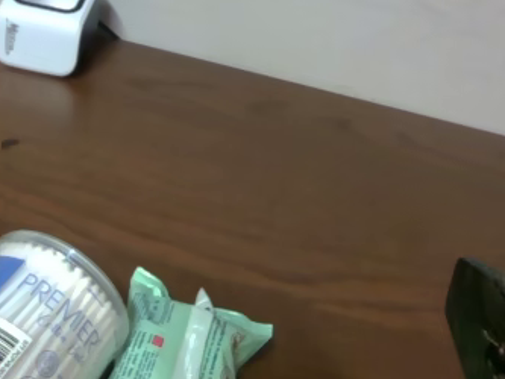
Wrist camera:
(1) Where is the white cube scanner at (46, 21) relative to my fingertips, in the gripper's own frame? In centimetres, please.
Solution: 14.7 left, then 3.8 down, then 41.3 forward
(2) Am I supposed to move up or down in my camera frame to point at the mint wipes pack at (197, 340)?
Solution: down
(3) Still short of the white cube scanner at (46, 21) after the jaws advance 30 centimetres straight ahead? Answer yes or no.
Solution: Yes
